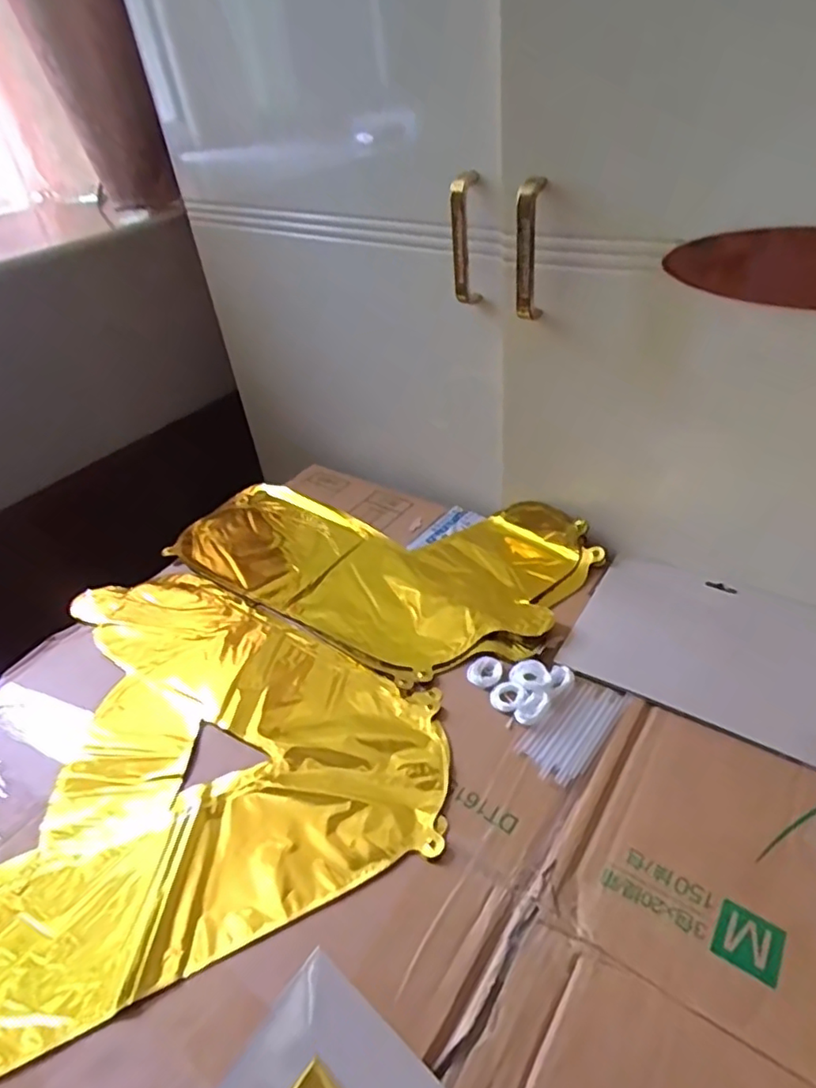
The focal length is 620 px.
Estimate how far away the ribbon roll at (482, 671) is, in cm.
50.5
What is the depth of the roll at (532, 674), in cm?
49.5
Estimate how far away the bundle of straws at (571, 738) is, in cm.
46.0
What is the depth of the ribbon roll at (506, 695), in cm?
48.4
